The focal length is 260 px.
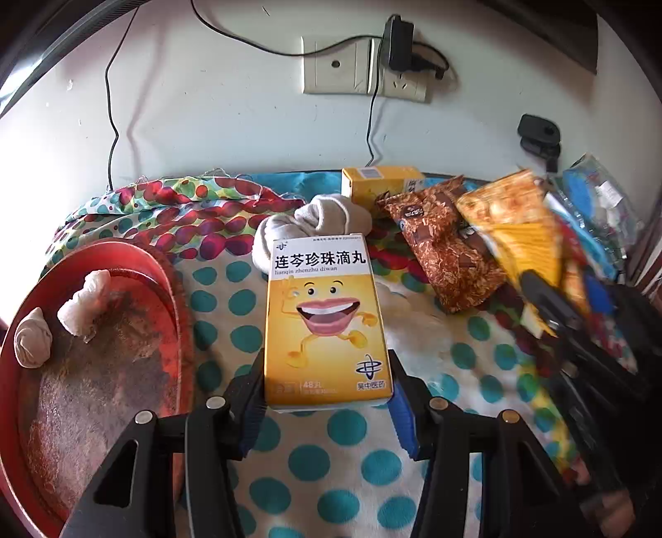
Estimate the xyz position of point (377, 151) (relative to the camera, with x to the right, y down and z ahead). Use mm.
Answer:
(75, -200, 336)

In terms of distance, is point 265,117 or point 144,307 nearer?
point 144,307

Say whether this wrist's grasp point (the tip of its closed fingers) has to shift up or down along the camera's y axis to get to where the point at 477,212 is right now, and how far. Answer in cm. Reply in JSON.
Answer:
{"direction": "up", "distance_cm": 7.9}

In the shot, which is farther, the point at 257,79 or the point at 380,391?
the point at 257,79

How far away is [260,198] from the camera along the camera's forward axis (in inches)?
11.20

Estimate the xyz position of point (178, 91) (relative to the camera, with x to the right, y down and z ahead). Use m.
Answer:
(-0.197, -0.258, 0.218)

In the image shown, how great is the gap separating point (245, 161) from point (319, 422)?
1.118 ft

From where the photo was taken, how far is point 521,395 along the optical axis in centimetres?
14.2

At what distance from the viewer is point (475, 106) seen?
268mm

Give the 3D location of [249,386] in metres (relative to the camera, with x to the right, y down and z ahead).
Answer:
(-0.028, 0.037, 0.085)

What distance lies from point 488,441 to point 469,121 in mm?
423

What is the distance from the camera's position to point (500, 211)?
0.384ft

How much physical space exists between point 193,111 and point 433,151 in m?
0.360

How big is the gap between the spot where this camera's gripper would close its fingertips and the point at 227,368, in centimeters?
7.4

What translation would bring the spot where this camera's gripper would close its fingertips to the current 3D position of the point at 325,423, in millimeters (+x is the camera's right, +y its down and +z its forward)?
(-1, 50, 11)

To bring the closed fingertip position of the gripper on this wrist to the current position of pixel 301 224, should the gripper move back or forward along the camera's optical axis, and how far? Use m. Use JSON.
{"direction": "forward", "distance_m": 0.064}

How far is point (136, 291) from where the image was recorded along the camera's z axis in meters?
0.200

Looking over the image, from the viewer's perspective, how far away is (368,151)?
0.335m

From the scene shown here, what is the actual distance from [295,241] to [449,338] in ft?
0.452

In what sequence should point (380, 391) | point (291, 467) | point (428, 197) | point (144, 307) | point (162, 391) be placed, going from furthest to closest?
point (428, 197) → point (144, 307) → point (162, 391) → point (291, 467) → point (380, 391)

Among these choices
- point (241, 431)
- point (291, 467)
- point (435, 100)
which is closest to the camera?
point (241, 431)

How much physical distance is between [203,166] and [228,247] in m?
0.185

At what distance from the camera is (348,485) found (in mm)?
116

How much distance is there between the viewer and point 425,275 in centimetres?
21.9

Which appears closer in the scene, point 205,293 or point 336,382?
point 336,382

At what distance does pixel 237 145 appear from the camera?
30.2 centimetres

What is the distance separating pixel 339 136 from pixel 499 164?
0.983 feet
